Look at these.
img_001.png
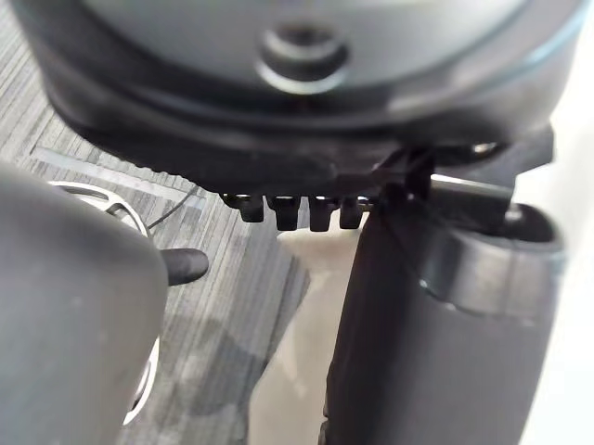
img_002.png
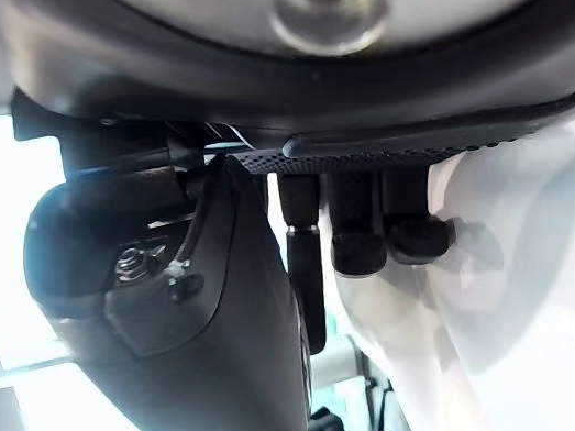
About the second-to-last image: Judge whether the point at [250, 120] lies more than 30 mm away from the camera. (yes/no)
Yes.
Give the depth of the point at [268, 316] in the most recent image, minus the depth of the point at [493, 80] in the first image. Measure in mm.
27 mm.
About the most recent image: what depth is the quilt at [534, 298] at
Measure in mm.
102 mm.
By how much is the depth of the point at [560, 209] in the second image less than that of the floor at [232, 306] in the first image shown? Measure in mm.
525 mm.
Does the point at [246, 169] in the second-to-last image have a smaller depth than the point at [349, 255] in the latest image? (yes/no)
Yes.
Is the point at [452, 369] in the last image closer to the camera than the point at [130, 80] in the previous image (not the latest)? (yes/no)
No.
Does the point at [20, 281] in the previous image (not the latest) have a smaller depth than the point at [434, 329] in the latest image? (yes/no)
Yes.
